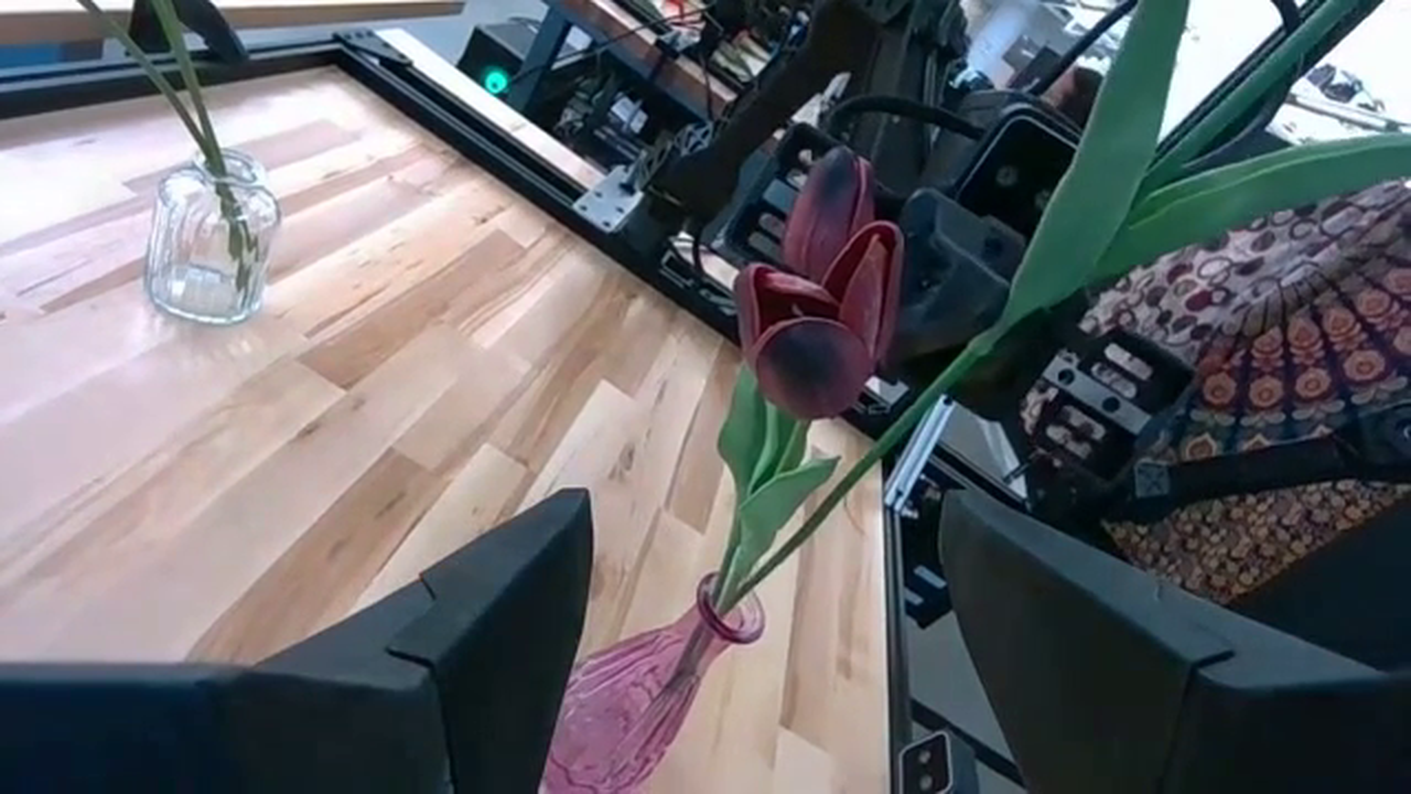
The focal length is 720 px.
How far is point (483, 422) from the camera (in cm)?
51.9
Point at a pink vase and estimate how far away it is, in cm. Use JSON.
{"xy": [633, 682], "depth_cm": 33.9}
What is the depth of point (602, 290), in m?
0.748
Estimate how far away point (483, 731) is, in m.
0.067
